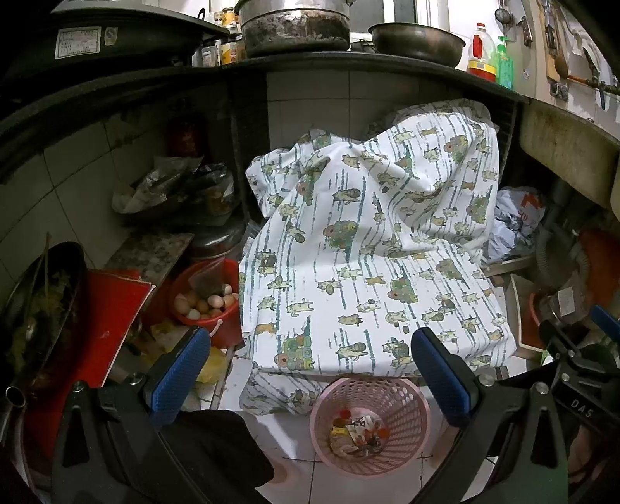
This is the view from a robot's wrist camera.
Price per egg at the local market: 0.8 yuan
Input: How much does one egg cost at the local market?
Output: 0.8 yuan
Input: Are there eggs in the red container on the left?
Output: Yes, there are.
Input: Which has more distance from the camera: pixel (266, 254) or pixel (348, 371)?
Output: Pixel (266, 254)
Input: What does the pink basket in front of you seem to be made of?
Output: It seems to be made of plastic.
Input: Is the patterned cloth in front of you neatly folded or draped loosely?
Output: It is draped loosely over something, with wrinkles in it.
